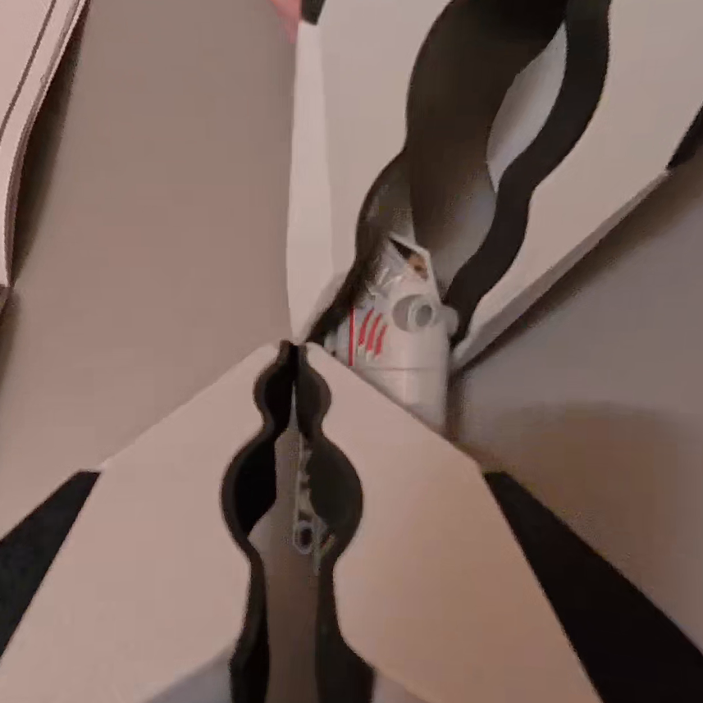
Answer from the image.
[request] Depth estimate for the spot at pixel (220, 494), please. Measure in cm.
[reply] About 9 cm.
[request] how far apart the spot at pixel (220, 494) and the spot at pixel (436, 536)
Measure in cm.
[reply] Approximately 3 cm.
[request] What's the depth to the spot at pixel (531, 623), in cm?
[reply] The depth is 7 cm.
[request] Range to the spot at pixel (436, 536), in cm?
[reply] Roughly 9 cm from the viewpoint.
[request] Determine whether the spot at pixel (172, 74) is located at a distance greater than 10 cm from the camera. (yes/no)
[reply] yes
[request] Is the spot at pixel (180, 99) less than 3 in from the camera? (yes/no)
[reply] no
